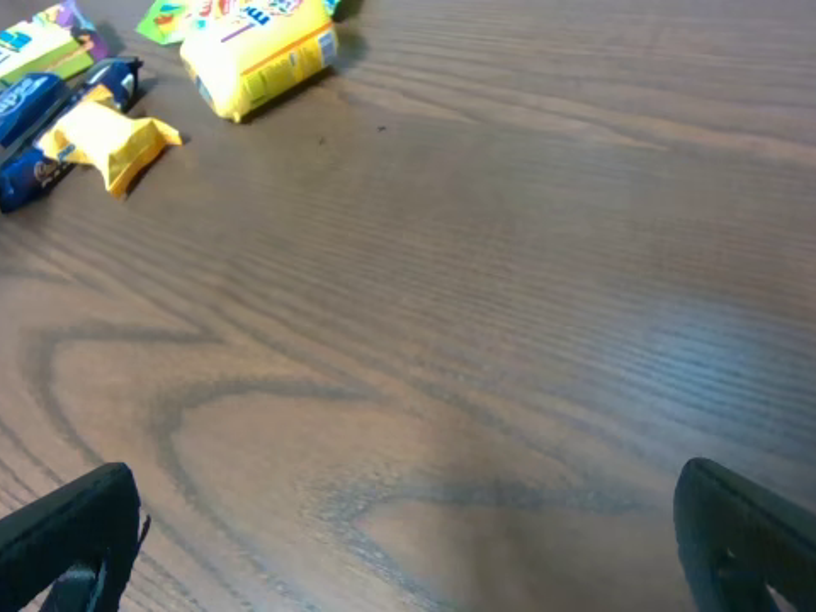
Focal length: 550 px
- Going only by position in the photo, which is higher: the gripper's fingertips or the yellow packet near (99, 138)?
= the yellow packet near (99, 138)
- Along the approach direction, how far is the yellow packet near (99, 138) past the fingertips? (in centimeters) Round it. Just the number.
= 28
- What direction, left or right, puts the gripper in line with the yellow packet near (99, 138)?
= left
